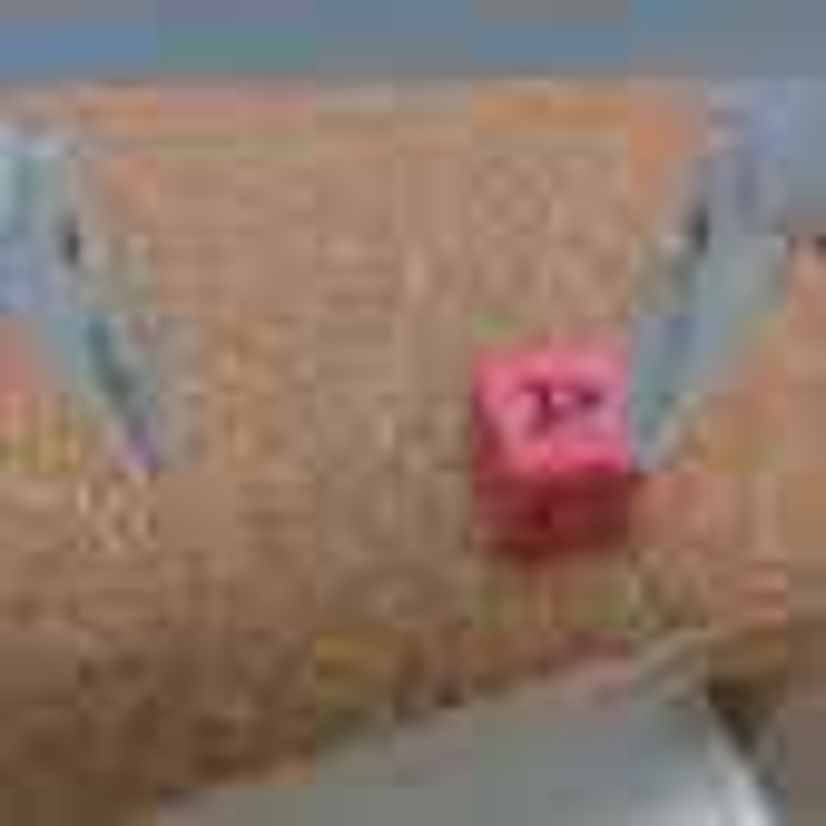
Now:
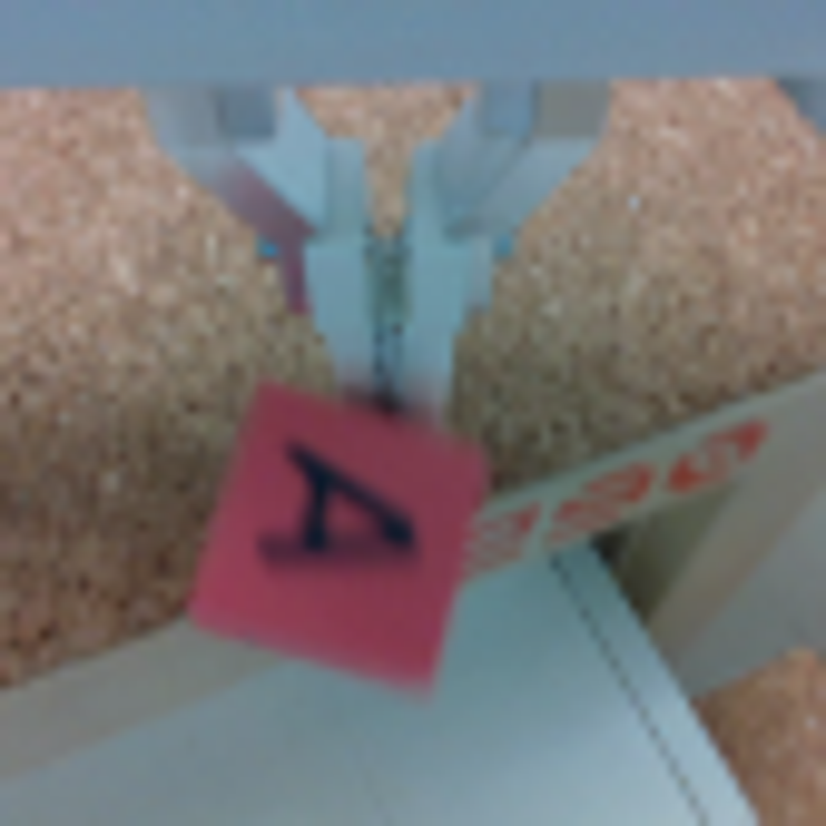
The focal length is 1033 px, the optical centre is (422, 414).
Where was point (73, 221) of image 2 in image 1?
[346, 404]
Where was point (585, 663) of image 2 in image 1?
[698, 784]
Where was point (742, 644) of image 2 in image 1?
[820, 786]
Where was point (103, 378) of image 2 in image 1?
[374, 525]
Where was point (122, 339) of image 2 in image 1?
[387, 496]
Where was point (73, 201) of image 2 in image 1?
[345, 389]
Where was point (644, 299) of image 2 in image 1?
[775, 491]
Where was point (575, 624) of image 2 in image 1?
[689, 750]
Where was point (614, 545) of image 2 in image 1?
[718, 685]
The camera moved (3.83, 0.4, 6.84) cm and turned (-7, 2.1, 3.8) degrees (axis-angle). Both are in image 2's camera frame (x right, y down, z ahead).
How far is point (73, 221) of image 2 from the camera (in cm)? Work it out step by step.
Same point in image 1: (346, 404)
Lens distortion: small
Without the rotation = (346, 404) rotated by (7, -2.1, -3.8) degrees = (302, 283)
Parallax in x = 302 - 73 = 229 px
Pixels from centre = 302 - 422 = -120 px
Depth = (focal length × move right - pixels from centre × move ahead) / parallax = (1033 × 3.83 - (-120) × 6.84) / 229 = (3956.39 - (-820.8)) / 229 = 4777.19 / 229 = 20.9 cm
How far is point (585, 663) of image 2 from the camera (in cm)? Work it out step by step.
Same point in image 1: (698, 784)
Lens distortion: small
Without the rotation = (698, 784) rotated by (7, -2.1, -3.8) degrees = (668, 628)
Parallax in x = 668 - 585 = 83 px
Pixels from centre = 668 - 422 = 246 px
Depth = (focal length × move right - pixels from centre × move ahead) / parallax = (1033 × 3.83 - 246 × 6.84) / 83 = (3956.39 - 1682.64) / 83 = 2273.75 / 83 = 27.4 cm
